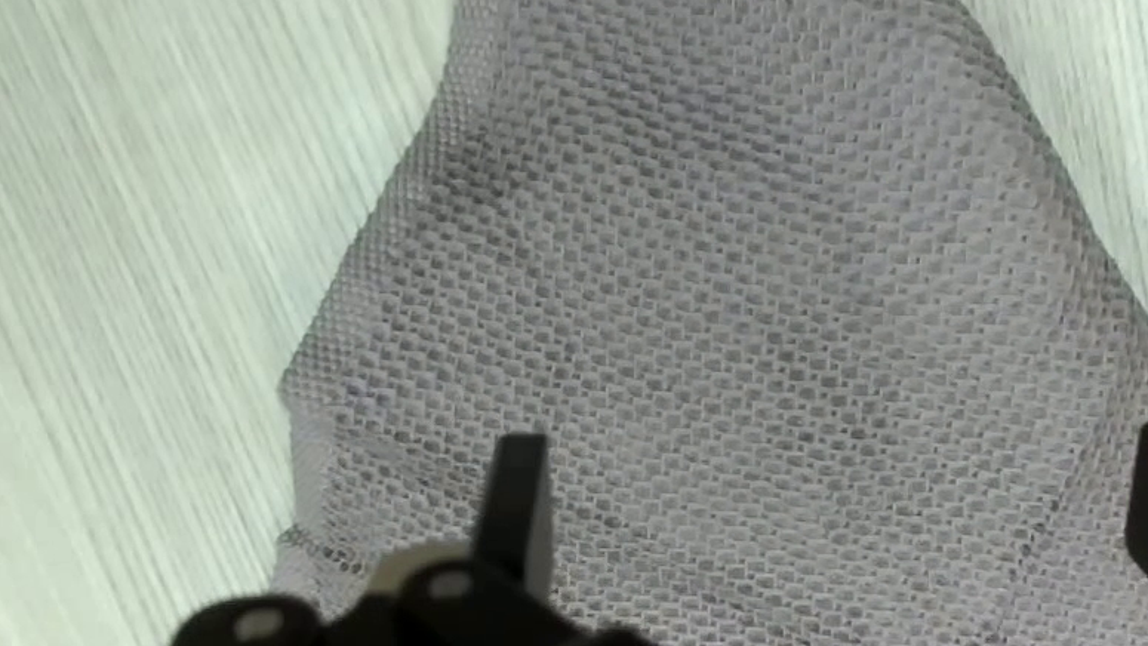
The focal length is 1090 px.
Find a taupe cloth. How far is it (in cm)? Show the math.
Position in the image: (729, 262)
Endpoints: (341, 270), (1116, 270)
Size in pixels = 1116 - 341 = 775 px
Real size: about 23.0 cm
Distance = focal length * real size / size in pixels = 1090 * 23.0 / 775 = 32.3 cm
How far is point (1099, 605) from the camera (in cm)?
34.3
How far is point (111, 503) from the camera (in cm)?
36.8
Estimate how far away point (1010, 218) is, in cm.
30.9
